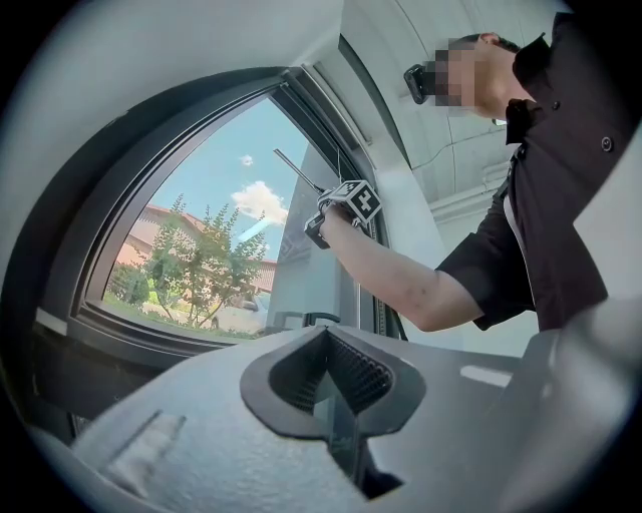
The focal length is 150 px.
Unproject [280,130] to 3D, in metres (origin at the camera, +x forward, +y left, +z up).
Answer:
(0.449, 0.164, 0.447)

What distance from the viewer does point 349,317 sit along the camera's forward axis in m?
0.555

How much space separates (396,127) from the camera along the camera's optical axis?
42.46 inches

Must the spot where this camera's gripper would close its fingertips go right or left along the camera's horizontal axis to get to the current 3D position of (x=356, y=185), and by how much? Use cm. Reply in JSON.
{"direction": "right", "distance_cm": 5.3}

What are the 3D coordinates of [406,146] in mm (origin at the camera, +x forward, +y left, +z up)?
(1229, -816, 1077)

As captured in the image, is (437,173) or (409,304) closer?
(409,304)

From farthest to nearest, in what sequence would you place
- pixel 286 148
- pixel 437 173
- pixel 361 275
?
1. pixel 437 173
2. pixel 286 148
3. pixel 361 275

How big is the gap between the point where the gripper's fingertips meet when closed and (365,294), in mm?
491

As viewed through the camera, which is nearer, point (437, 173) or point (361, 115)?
point (361, 115)

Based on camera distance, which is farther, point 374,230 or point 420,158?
point 420,158

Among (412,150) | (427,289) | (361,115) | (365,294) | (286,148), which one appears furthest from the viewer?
(412,150)

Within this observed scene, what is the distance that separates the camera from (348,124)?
673 millimetres

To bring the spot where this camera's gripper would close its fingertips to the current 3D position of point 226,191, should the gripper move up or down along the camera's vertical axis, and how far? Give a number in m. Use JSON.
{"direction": "up", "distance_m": 0.187}

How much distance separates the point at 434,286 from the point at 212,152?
19.59 inches

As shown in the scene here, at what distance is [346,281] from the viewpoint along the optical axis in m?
0.599

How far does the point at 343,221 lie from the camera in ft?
1.011

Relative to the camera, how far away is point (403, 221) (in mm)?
680

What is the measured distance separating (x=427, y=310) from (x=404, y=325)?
390 millimetres

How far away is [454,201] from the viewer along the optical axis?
1.577 m

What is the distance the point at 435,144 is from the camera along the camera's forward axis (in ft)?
4.221

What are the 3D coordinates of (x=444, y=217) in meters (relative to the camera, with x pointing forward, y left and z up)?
(1.798, -1.694, 0.507)

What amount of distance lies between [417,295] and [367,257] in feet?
0.324

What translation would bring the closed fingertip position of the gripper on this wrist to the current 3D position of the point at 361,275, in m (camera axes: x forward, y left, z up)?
(0.139, -0.053, 0.017)

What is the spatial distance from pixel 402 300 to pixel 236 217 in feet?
1.160

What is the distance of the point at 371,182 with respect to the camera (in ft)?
2.701

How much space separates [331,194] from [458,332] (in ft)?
1.948

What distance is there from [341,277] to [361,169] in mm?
551
